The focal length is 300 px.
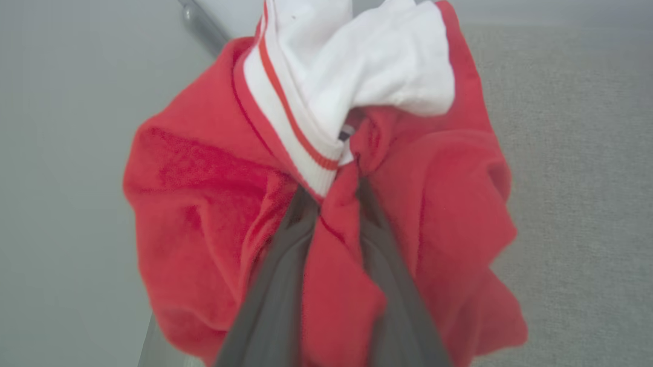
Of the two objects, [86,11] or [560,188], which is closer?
[560,188]

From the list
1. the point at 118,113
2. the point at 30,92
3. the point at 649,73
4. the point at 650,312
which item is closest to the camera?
the point at 650,312

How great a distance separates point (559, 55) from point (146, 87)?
1.831 ft

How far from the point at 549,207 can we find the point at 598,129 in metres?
0.086

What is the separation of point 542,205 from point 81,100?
1.760ft

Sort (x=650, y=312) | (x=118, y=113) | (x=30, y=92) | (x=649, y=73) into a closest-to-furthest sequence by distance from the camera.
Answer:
(x=650, y=312) < (x=649, y=73) < (x=30, y=92) < (x=118, y=113)

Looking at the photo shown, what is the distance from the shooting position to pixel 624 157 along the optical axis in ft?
0.714

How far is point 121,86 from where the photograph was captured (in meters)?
0.439

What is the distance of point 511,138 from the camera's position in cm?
24.1

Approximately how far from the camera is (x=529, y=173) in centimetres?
23.1

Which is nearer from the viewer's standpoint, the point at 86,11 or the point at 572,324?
the point at 572,324

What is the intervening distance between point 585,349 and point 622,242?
0.084m

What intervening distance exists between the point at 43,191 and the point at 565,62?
596 mm

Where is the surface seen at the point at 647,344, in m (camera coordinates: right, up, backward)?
(0.226, -0.116, -0.188)

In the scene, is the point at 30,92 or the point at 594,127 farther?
the point at 30,92

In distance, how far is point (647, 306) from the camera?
192 mm

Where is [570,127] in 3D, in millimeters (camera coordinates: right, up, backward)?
(210, 47, -233)

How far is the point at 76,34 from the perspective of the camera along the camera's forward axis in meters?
0.366

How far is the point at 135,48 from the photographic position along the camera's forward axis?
1.464 feet

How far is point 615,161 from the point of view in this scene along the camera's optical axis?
0.219m

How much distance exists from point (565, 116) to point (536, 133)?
32 mm

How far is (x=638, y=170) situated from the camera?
0.698 feet

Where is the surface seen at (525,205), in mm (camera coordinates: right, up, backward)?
(159, -18, -226)
